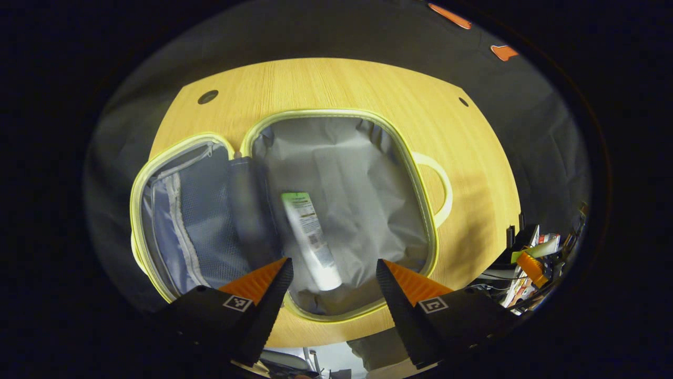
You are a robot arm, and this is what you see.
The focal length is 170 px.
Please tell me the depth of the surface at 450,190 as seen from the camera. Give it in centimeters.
31 cm
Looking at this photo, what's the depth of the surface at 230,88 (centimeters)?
27 cm
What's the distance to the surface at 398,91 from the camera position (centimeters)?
35 cm
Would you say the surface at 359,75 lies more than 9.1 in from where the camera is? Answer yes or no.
yes
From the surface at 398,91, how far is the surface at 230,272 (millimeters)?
557 mm
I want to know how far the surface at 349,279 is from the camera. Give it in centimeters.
22 cm
